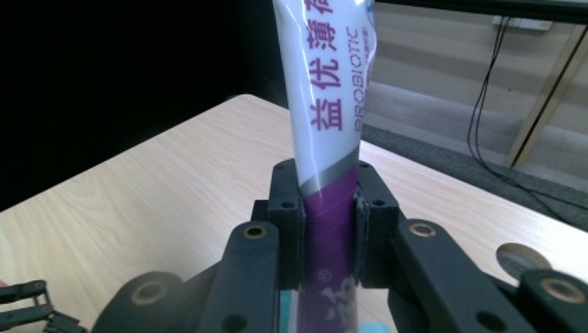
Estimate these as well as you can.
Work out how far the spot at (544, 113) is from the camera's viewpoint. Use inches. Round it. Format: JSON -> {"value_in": 46}
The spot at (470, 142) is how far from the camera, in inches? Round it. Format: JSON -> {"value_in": 56}
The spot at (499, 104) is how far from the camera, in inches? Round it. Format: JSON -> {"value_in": 49}
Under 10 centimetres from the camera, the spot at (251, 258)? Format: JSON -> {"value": true}
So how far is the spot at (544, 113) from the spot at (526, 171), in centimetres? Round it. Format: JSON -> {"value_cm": 29}
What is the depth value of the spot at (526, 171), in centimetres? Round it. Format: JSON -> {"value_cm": 134}
